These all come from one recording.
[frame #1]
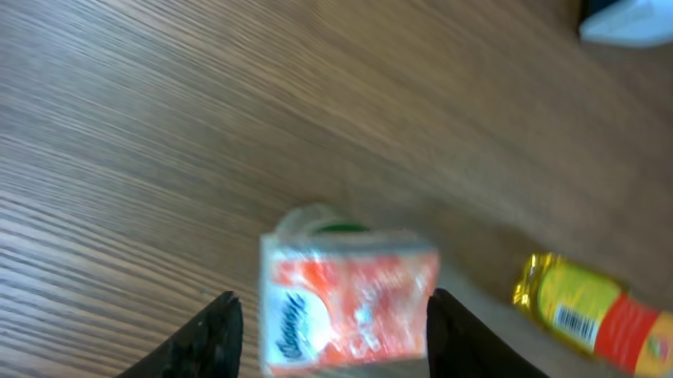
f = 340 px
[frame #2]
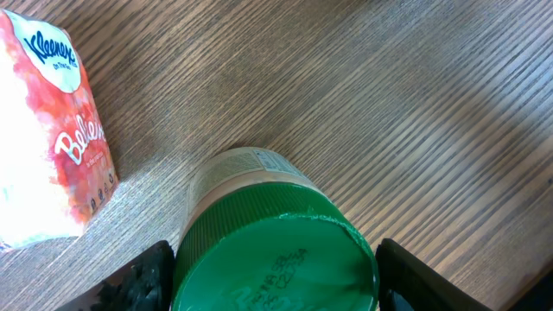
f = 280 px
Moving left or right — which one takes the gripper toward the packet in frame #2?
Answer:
Left
